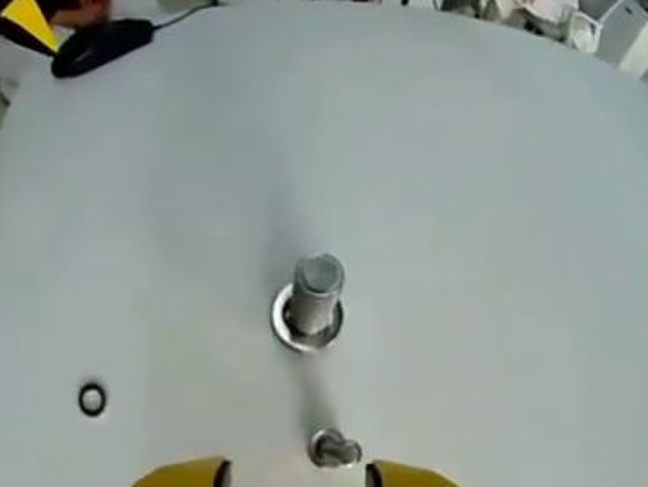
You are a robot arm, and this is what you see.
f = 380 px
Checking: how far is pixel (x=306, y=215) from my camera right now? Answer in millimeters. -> Approximately 233 millimeters.
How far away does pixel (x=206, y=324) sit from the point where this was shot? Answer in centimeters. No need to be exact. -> Approximately 19 centimeters.
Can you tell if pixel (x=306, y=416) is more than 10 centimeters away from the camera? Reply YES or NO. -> YES.
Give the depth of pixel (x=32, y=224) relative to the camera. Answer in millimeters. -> Approximately 208 millimeters.
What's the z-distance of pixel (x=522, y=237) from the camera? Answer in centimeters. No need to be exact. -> Approximately 25 centimeters.
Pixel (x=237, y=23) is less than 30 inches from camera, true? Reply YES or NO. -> YES.
